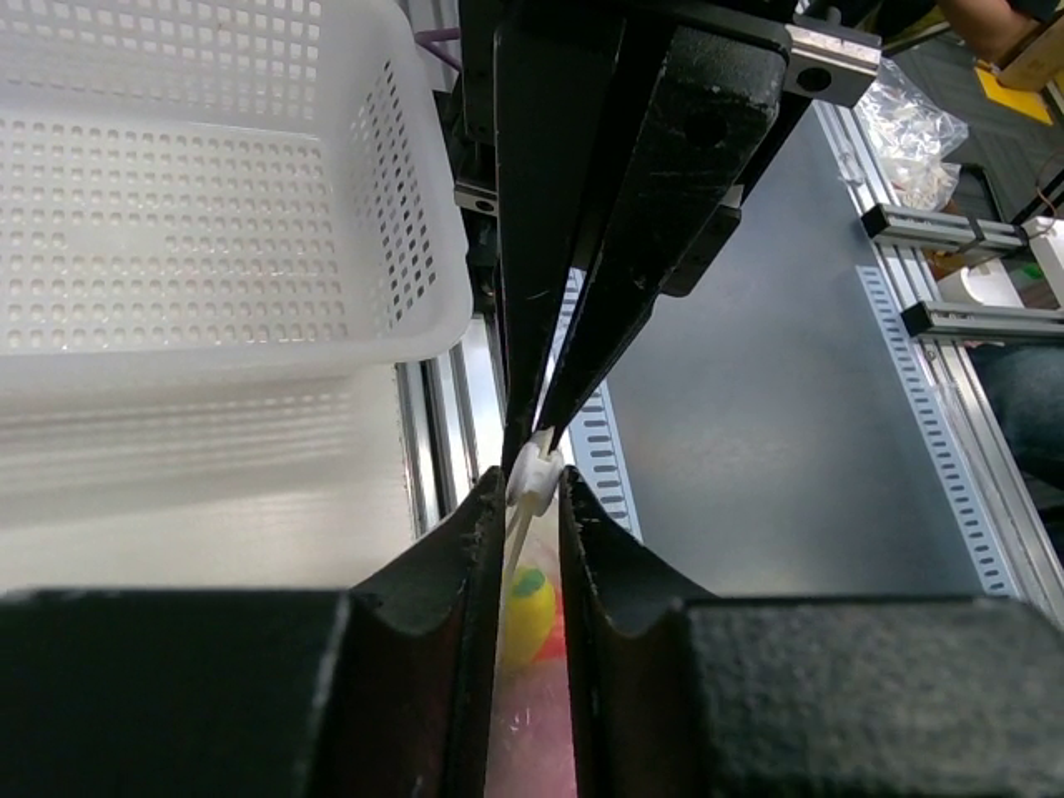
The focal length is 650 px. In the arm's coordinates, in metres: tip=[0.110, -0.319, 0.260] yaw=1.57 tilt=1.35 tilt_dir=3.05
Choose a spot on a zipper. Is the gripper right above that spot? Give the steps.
Zipper: at (536, 474)
Spot straight below the gripper: (518, 490)
Error right in the image ≈ 0.005 m
Error up in the image ≈ 0.004 m
Image right, in the arm's axes = (cos(yaw), sin(yaw)) = (cos(1.57), sin(1.57)) = (0.001, 1.000)
Image up, in the arm's axes = (-sin(yaw), cos(yaw)) = (-1.000, 0.001)
Move = error right × image right + error up × image up = 0.005 × (0.001, 1.000) + 0.004 × (-1.000, 0.001) = (-0.004, 0.005) m
New position = tip + move = (0.110, -0.319) + (-0.004, 0.005) = (0.106, -0.314) m
Distance to move = √((-0.004)² + 0.005²) = 0.006 m
Lined up (within 0.02 m)? 0.006 < 0.02, so yes
